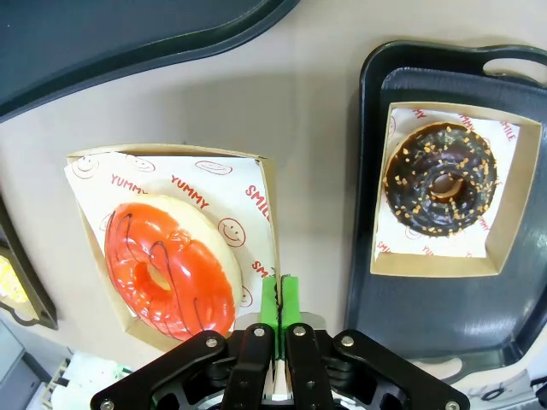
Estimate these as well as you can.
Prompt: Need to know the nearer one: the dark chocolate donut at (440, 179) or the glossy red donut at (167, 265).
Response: glossy red donut

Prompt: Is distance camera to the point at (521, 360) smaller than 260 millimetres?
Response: No.

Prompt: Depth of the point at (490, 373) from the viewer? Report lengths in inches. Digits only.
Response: 13.9

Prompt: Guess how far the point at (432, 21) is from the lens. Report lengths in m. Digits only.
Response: 0.181

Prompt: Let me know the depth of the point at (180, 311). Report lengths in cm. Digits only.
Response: 15.1

